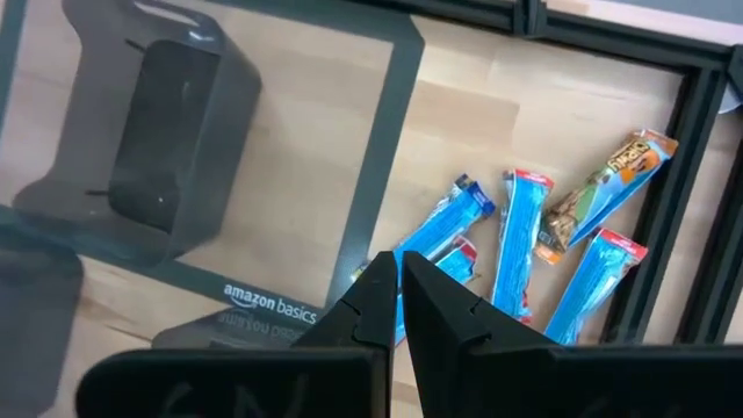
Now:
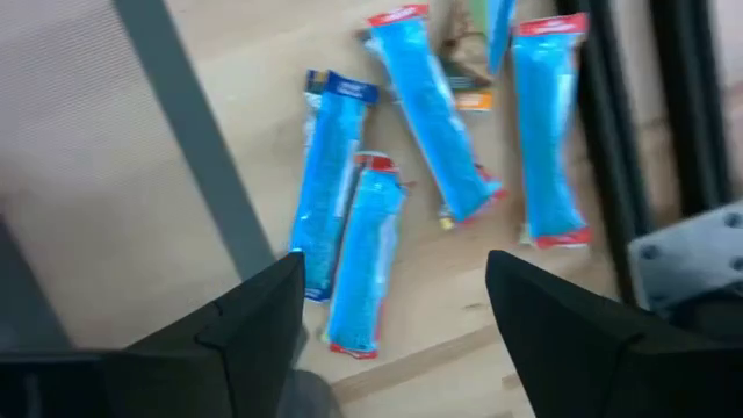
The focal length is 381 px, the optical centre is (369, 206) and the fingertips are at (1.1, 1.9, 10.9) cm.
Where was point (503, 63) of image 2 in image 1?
[580, 245]
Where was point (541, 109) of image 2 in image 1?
[586, 287]
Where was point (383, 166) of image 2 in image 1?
[469, 254]
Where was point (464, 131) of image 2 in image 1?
[530, 266]
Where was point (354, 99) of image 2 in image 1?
[478, 205]
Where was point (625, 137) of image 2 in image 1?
[630, 343]
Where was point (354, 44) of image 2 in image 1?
[499, 176]
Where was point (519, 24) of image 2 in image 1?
[603, 228]
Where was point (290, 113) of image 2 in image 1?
[437, 187]
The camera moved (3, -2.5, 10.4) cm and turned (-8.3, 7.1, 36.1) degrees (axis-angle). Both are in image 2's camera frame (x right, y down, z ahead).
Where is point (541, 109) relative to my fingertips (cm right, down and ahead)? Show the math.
Same point in image 1: (586, 287)
Lens distortion: small, but the point shifts too little to triangulate reliably
Depth by eye ≈ 21.1 cm
Right of the camera = (x - centre x) · depth / focal length = (541 - 369) · 21.1 / 381 = 9.5 cm
Down from the camera = (y - centre y) · depth / focal length = (109 - 206) · 21.1 / 381 = -5.4 cm
Offset = (right, down, depth) - fingertips = (9.5, -5.4, 21.1) - (1.1, 1.9, 10.9) = (8.4, -7.3, 10.2) cm
Is that point where the fingertips would close? no
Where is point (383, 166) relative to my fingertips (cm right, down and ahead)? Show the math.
Same point in image 1: (469, 254)
Lens distortion: small
Without the rotation = (469, 254) rotated by (8.3, -7.1, -36.1) degrees = (415, 149)
Disparity in x = 415 - 383 = 32 px
Pixels from centre = 415 - 369 = 46 px
Depth = (focal length · move right - pixels from centre · move ahead) / disparity = (381 · 3 - 46 · 10.4) / 32 = (1143 - 478.4) / 32 = 664.6 / 32 = 20.8 cm
Right of the camera = (x - centre x) · depth / focal length = (383 - 369) · 20.8 / 381 = 0.8 cm
Down from the camera = (y - centre y) · depth / focal length = (166 - 206) · 20.8 / 381 = -2.2 cm
Offset = (right, down, depth) - fingertips = (0.8, -2.2, 20.8) - (1.1, 1.9, 10.9) = (-0.3, -4.1, 9.9) cm
Is that point where the fingertips would close? no
